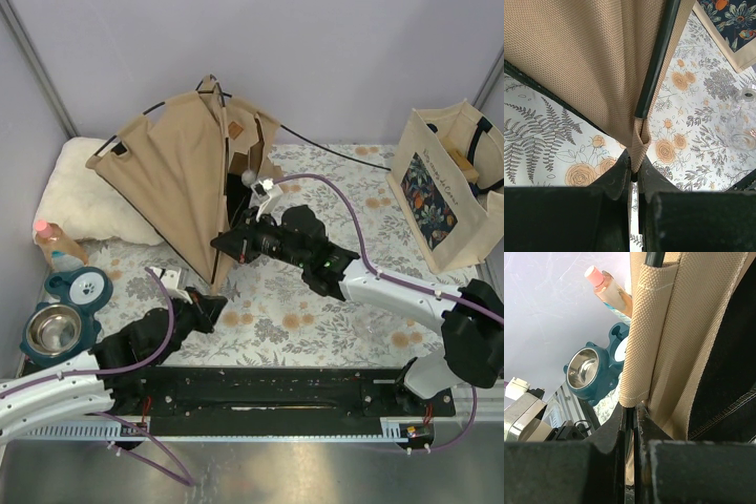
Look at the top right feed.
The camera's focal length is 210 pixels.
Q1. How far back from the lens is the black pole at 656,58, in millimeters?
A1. 90 millimeters from the camera.

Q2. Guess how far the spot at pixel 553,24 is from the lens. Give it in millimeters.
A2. Looks like 96 millimeters.

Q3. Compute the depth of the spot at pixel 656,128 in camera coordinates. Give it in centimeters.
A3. Its depth is about 34.9 centimeters.

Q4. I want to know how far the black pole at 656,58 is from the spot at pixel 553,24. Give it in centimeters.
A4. 5.1 centimeters

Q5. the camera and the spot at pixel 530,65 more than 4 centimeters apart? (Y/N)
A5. Y.

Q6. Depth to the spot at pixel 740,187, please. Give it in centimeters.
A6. Estimated at 40.0 centimeters.

